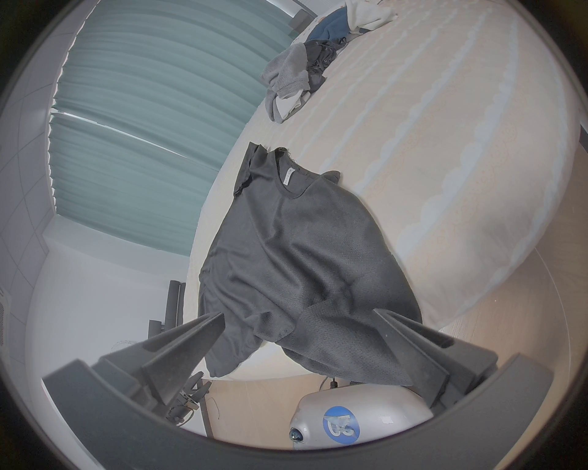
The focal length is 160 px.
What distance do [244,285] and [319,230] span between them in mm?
185

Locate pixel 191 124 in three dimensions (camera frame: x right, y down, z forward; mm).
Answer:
(-960, -1041, 1145)

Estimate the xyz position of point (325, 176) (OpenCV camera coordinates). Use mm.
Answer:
(38, -70, 180)

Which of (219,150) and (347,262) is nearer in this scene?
(347,262)

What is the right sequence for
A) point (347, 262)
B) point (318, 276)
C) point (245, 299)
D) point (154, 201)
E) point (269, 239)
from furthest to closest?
1. point (154, 201)
2. point (245, 299)
3. point (269, 239)
4. point (318, 276)
5. point (347, 262)

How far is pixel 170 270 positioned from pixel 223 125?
2.157 m

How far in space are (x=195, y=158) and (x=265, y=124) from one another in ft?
4.282

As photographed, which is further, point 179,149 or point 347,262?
point 179,149

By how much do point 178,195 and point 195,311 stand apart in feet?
5.370

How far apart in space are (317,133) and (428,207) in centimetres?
21.7

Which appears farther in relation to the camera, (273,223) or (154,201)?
(154,201)

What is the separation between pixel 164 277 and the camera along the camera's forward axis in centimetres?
191.1

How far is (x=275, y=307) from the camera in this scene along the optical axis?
194 millimetres

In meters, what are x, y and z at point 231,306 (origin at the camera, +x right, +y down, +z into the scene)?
(-0.118, 0.136, 0.278)

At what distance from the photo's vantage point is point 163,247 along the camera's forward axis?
205.9cm

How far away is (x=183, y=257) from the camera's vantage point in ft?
7.600

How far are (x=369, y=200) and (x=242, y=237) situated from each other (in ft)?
0.941

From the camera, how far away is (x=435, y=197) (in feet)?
0.306

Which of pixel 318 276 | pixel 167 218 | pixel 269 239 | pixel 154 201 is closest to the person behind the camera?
pixel 318 276

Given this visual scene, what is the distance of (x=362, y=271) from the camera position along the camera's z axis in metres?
0.123

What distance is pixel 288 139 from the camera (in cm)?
32.2

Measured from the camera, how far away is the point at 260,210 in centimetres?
30.5

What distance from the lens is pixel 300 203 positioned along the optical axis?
211 mm
